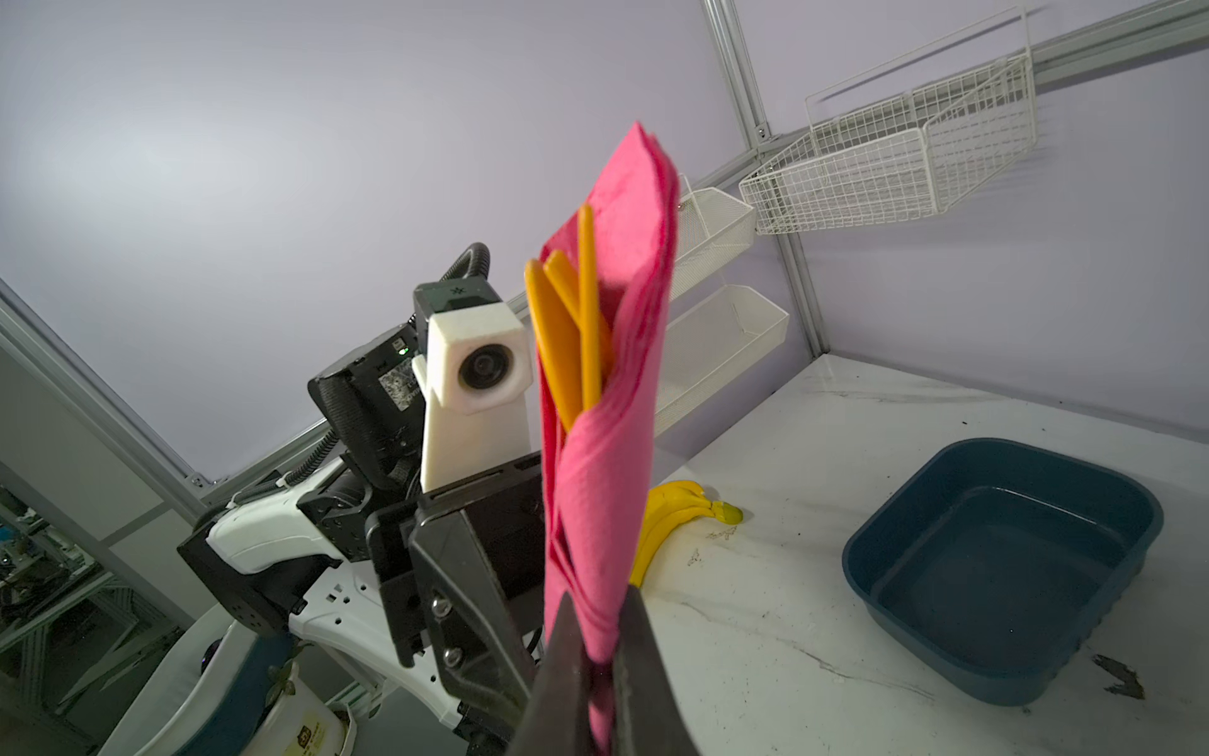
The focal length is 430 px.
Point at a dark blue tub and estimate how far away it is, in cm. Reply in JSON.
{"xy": [992, 562], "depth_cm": 43.4}
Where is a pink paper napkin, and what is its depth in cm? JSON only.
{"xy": [598, 458], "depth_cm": 6.9}
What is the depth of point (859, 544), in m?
0.459
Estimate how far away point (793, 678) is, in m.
0.442
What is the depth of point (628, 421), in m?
0.070
